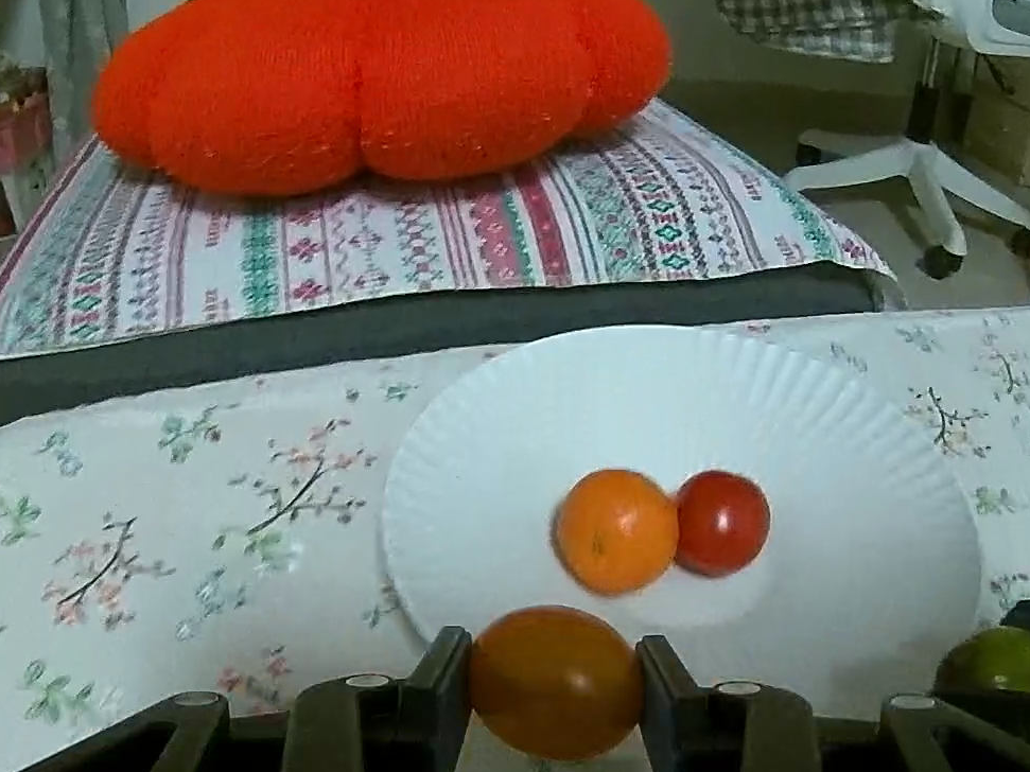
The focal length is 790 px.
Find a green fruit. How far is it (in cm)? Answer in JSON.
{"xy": [1001, 659], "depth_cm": 15.3}
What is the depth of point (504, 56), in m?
0.351
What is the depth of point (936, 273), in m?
1.192
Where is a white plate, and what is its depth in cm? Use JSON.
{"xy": [860, 592], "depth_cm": 26.3}
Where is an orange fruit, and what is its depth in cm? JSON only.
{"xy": [613, 534], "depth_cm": 26.1}
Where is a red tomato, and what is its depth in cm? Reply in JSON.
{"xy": [725, 510], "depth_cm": 27.3}
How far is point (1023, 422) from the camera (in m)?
0.380
